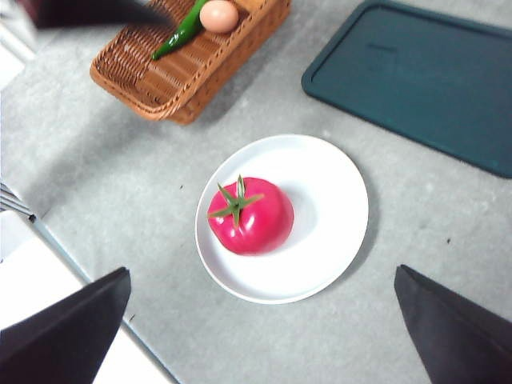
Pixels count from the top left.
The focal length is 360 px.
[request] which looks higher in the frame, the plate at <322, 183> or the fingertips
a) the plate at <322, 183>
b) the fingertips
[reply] a) the plate at <322, 183>
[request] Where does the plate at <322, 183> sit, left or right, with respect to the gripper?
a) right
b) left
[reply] a) right
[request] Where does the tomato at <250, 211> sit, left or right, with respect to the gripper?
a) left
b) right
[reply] a) left
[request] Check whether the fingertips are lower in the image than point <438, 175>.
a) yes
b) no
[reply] a) yes
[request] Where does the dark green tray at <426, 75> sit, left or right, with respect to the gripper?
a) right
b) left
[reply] a) right
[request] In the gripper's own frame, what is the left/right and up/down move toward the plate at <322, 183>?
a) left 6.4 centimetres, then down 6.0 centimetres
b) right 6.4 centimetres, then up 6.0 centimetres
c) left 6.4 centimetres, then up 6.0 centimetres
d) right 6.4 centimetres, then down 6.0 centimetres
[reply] d) right 6.4 centimetres, then down 6.0 centimetres
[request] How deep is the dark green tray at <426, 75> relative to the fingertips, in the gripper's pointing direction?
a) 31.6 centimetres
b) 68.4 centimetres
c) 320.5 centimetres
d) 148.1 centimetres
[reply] a) 31.6 centimetres
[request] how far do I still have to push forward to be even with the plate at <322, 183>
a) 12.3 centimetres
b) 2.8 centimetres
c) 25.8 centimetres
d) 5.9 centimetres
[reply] c) 25.8 centimetres
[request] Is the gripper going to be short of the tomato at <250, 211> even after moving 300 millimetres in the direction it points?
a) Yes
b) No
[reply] b) No
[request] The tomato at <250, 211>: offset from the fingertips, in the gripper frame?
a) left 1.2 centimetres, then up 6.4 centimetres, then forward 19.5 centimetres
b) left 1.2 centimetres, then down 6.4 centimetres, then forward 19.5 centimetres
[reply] b) left 1.2 centimetres, then down 6.4 centimetres, then forward 19.5 centimetres
